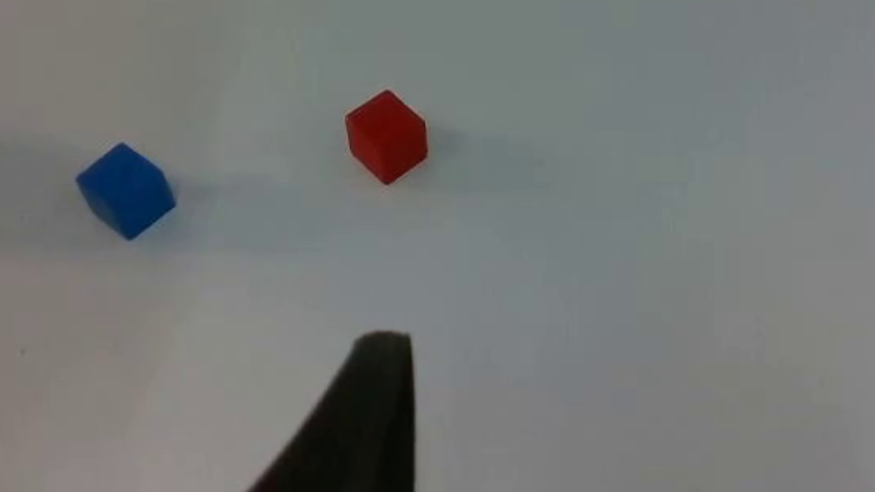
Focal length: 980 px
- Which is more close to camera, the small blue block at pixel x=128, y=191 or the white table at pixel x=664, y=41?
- The small blue block is closest.
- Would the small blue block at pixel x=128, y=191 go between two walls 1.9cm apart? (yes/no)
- no
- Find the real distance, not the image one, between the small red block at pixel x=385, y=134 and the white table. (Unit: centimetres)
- The distance is about 17.7cm.
